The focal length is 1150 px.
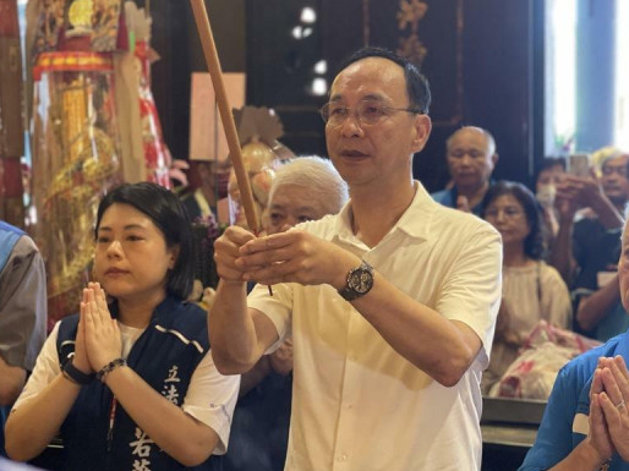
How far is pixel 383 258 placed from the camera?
2159 mm

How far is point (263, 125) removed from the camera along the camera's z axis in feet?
12.0

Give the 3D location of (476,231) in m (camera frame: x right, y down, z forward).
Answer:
(0.30, -0.01, 2.15)

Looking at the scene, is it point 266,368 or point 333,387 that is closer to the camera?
point 333,387

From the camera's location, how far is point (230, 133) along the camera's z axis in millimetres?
1848

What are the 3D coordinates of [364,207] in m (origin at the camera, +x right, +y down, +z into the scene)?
(0.10, -0.05, 2.24)

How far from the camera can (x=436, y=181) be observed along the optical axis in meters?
6.09

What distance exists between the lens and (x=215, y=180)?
164 inches

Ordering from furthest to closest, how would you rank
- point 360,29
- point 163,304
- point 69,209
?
point 360,29 → point 69,209 → point 163,304

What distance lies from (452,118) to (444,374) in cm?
416

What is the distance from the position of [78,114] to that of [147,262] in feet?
5.03

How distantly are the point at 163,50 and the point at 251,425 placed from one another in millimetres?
3959

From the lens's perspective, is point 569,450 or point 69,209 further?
point 69,209

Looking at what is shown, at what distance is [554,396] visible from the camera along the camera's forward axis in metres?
2.11

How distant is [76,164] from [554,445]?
7.42 ft

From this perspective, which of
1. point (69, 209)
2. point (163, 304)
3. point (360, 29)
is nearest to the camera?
point (163, 304)

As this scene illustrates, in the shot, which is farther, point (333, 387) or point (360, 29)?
point (360, 29)

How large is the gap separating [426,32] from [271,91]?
3.11 ft

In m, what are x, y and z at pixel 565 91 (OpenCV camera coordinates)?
(2.82, -1.62, 12.93)

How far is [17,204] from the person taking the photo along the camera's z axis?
397 cm

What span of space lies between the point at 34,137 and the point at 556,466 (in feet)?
8.17

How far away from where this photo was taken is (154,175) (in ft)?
13.1

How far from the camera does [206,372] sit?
240 centimetres
